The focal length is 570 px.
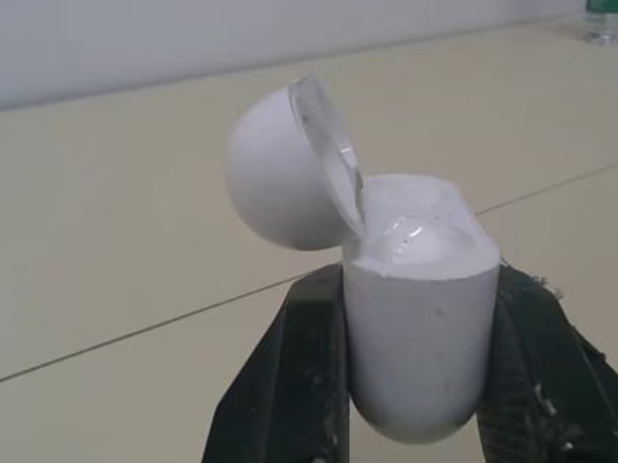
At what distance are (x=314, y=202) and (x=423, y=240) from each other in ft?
0.049

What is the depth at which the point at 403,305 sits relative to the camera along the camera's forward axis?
6.9cm

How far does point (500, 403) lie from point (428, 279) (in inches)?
0.77

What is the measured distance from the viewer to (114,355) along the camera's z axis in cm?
23.9

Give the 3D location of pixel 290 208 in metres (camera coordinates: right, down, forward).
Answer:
(-0.002, -0.003, 0.074)

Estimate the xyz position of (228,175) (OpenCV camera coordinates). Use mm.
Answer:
(-10, -7, 76)

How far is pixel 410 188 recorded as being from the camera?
8.3cm

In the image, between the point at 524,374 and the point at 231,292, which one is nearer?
the point at 524,374

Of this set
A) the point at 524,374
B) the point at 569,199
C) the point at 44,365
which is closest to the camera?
the point at 524,374

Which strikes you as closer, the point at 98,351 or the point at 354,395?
the point at 354,395

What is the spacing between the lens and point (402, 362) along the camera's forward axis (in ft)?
0.236

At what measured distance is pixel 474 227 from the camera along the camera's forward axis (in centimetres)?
7.7

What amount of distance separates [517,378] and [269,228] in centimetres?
3.7

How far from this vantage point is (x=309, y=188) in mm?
72

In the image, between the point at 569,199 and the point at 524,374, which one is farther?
the point at 569,199

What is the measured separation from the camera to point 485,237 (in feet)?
0.251

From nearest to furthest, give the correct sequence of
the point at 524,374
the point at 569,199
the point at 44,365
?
1. the point at 524,374
2. the point at 44,365
3. the point at 569,199

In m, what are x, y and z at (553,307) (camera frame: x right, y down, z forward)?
(0.032, 0.010, 0.072)

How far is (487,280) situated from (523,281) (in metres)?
0.011

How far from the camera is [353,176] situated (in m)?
0.081

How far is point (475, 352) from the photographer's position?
73 millimetres
